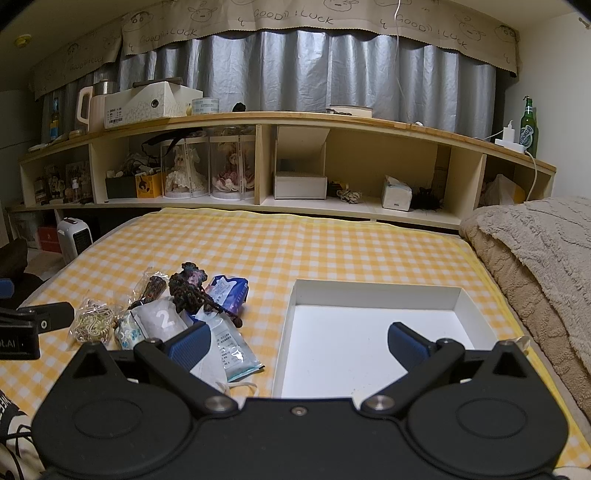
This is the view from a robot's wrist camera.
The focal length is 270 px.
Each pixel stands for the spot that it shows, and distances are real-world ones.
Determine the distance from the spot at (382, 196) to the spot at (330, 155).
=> The distance is about 24.1 cm.
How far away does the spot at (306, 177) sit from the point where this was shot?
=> I'd say 87.5 cm.
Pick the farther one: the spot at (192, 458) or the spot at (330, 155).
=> I think the spot at (330, 155).
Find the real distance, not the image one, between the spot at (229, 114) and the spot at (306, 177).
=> Best guess: 32.1 cm.
